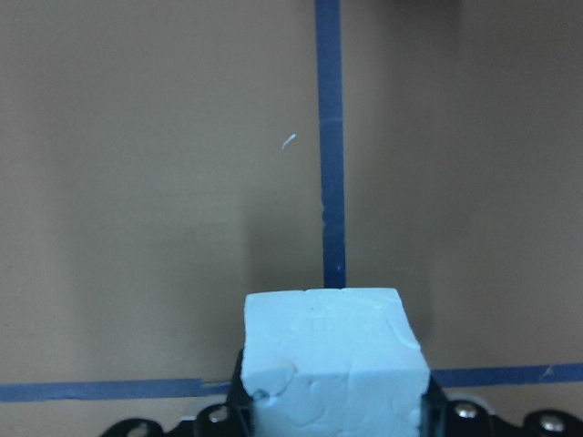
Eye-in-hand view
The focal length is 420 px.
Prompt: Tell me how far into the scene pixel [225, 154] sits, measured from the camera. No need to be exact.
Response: approximately 7 inches

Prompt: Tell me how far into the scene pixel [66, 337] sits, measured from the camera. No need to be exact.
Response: approximately 8 inches

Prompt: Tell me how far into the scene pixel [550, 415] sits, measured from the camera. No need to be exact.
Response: approximately 4 inches

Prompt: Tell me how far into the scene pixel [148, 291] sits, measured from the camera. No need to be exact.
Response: approximately 8 inches

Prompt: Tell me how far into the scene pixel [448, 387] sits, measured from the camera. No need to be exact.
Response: approximately 8 inches

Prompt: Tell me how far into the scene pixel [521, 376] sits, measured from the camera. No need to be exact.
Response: approximately 8 inches

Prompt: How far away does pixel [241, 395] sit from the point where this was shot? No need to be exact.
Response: approximately 5 inches

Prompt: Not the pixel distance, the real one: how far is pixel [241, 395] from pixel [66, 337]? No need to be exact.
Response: approximately 5 inches

